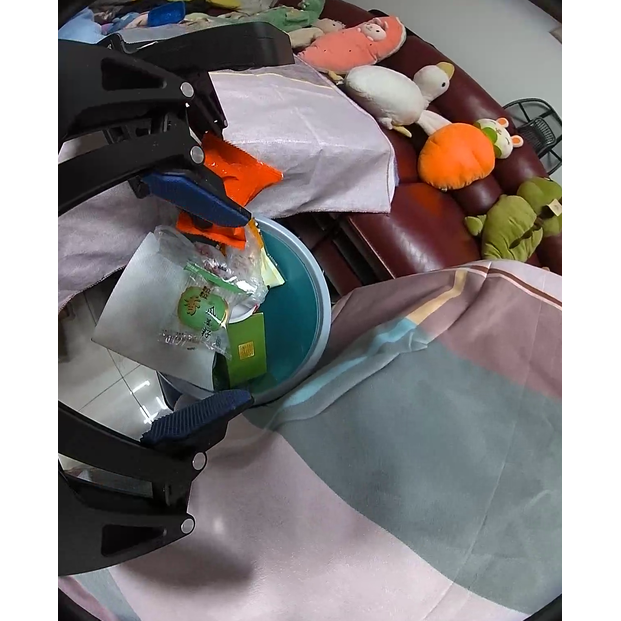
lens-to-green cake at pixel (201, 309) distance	22.0 cm
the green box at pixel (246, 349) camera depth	32.2 cm
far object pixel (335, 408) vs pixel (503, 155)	pixel (503, 155)
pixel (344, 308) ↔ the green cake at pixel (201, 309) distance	22.6 cm
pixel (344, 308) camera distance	38.5 cm
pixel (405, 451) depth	9.2 cm
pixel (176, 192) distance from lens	7.1 cm
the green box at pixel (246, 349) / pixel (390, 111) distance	78.5 cm
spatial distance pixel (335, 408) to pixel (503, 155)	105.4 cm
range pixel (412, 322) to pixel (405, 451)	13.6 cm
